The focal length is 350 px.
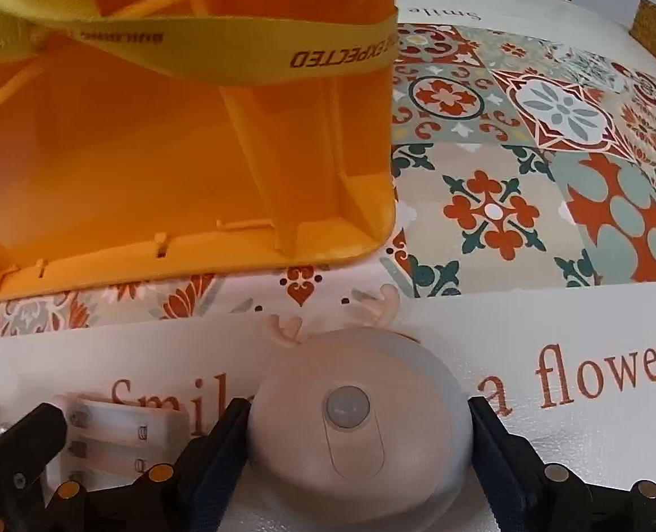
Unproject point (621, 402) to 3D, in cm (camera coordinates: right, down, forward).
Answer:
(12.5, 5.4, 10.1)

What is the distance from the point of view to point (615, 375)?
108 millimetres

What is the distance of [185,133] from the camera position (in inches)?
3.72

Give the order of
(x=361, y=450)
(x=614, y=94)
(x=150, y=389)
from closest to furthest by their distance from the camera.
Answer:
(x=361, y=450) < (x=150, y=389) < (x=614, y=94)

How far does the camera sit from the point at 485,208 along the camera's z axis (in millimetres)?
156

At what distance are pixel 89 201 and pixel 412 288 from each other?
0.458 feet

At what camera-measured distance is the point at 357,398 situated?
89mm

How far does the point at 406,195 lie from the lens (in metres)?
0.163

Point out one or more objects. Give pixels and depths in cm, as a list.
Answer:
- round pink night light (359,432): 8.4 cm

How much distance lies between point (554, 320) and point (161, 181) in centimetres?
16.5

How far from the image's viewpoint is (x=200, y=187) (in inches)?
4.68

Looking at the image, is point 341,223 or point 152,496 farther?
point 341,223

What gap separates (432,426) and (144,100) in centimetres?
12.1

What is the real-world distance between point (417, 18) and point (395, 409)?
36.5cm

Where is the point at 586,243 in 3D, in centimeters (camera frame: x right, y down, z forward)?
(12.8, -1.6, 14.1)

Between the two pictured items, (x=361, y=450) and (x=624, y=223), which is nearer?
(x=361, y=450)

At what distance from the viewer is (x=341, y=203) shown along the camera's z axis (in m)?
0.129

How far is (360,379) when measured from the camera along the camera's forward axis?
0.304 feet
